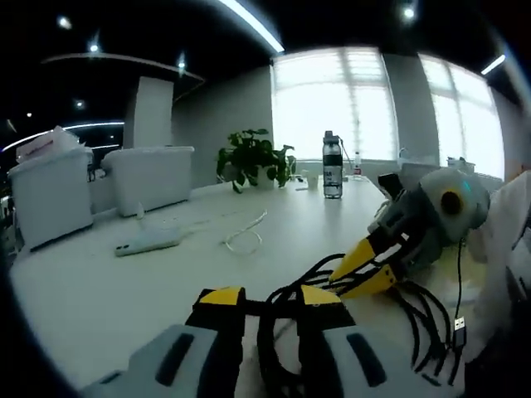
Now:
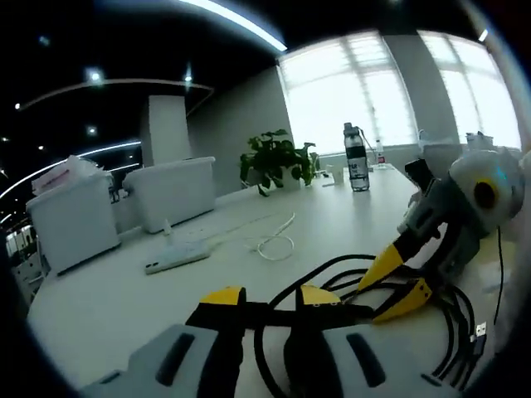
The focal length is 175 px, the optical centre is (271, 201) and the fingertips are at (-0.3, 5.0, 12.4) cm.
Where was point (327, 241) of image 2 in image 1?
[295, 242]
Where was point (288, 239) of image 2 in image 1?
[256, 235]
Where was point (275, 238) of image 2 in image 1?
[244, 233]
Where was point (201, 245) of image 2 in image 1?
[173, 232]
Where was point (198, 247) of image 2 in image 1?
[170, 235]
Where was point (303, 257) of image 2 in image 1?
[270, 254]
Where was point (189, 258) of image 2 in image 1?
[159, 244]
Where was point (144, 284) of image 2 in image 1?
[115, 266]
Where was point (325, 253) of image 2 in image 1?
[292, 252]
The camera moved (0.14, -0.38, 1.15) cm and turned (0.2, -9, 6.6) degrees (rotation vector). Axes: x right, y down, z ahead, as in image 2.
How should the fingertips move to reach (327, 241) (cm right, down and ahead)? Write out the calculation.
In image 1: (295, 242)
Lens distortion: small
Without the rotation = (295, 242) rotated by (-0.2, 9, -6.6) degrees = (329, 239)
Disparity in x = 329 − 327 = 2 px, too small to triangulate
Estimated depth ≈ 28.0 cm
Right of the camera ≈ 9.4 cm
Down from the camera ≈ 6.7 cm
Offset = (right, down, depth) − fingertips = (9.4, 6.7, 28.0) − (-0.3, 5.0, 12.4) = (9.7, 1.7, 15.6) cm
Between the fingers? no
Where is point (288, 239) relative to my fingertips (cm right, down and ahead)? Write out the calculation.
In image 1: (256, 235)
Lens distortion: small
Without the rotation = (256, 235) rotated by (-0.2, 9, -6.6) degrees = (288, 236)
Disparity in y = 236 − 239 = -3 px, too small to triangulate
Estimated depth ≈ 32.7 cm
Right of the camera = (x − centre x) × depth ÷ focal length = (288 − 271) × 32.7 ÷ 175 = 3.2 cm
Down from the camera = (y − centre y) × depth ÷ focal length = (239 − 201) × 32.7 ÷ 175 = 7.1 cm
Offset = (right, down, depth) − fingertips = (3.2, 7.1, 32.7) − (-0.3, 5.0, 12.4) = (3.5, 2.1, 20.3) cm
Between the fingers? no
